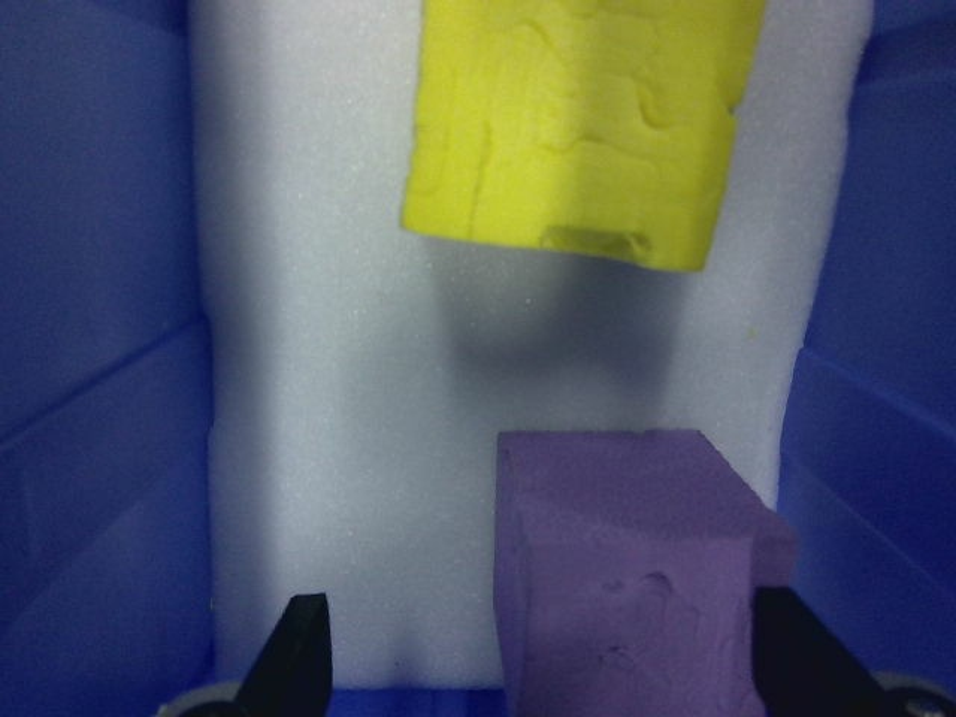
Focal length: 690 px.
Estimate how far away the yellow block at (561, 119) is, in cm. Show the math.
True span ≈ 5.7 cm
Edge pixels: (416, 104), (733, 137)
Span in pixels = √((733 − 416)² + (137 − 104)²) = 319 px
Depth = focal length × true span ÷ span in pixels = 690 × 5.7 ÷ 319 = 12.3 cm
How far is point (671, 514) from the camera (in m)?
0.157
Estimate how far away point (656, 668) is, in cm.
15.3
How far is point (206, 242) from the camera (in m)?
0.183
